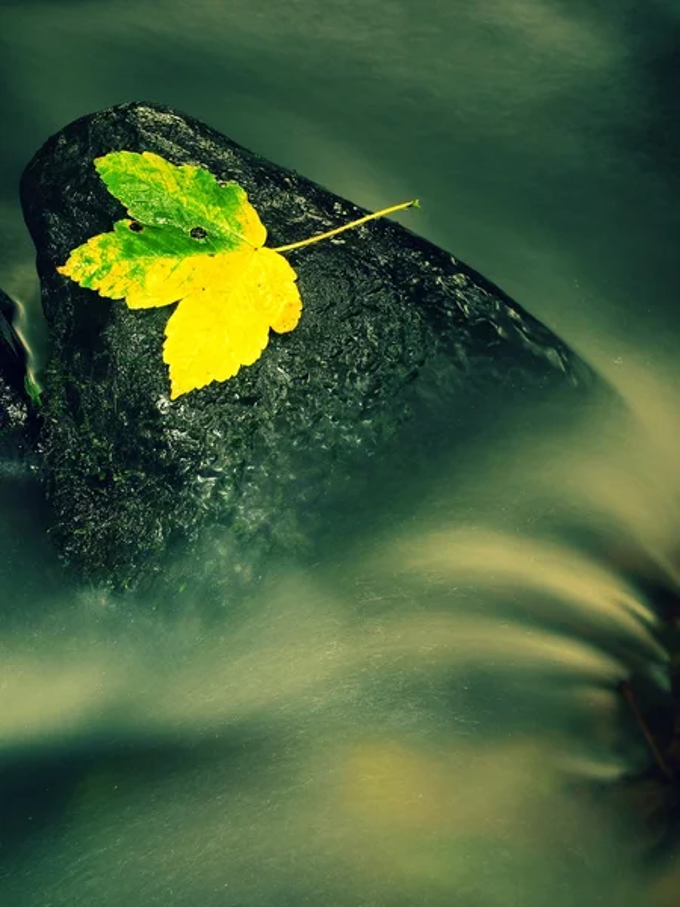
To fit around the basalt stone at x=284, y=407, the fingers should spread 11.0 inches.
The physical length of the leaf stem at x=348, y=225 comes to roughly 3.4 inches.
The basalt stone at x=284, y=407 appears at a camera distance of 28.4 inches.
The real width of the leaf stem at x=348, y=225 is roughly 0.1 inches.
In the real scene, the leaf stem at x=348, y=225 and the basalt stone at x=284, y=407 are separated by 4.7 inches, point to point.
